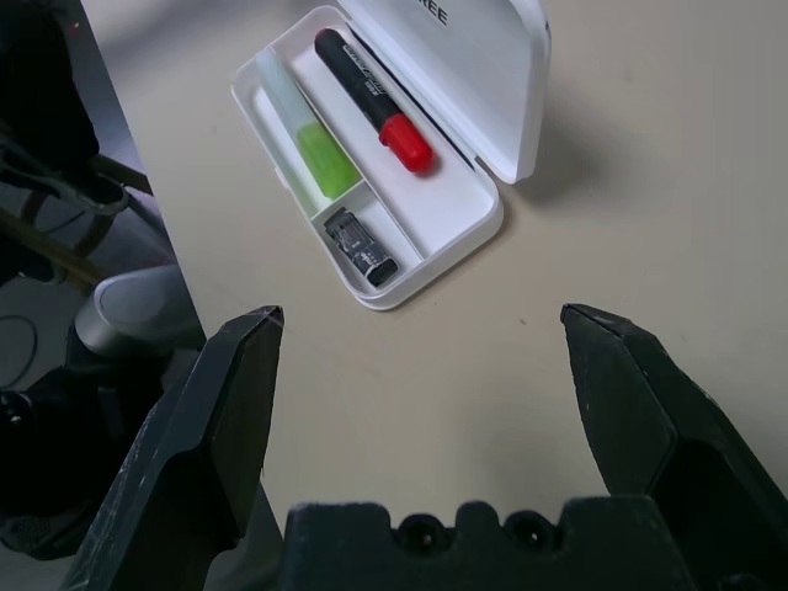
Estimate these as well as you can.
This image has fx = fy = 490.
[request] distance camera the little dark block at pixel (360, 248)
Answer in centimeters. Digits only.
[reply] 24
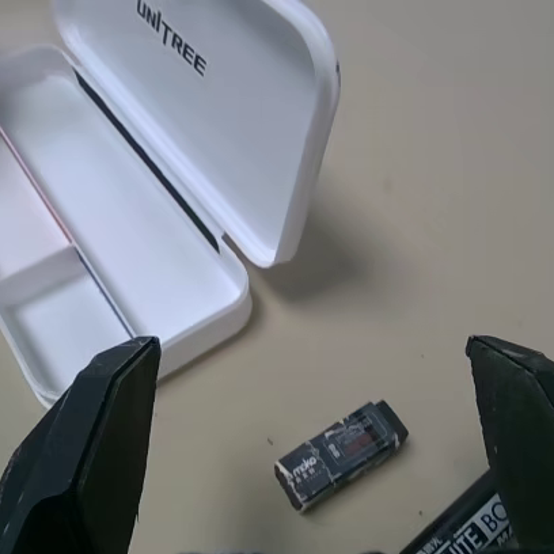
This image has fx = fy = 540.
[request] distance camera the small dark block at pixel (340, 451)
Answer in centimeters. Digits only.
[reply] 17
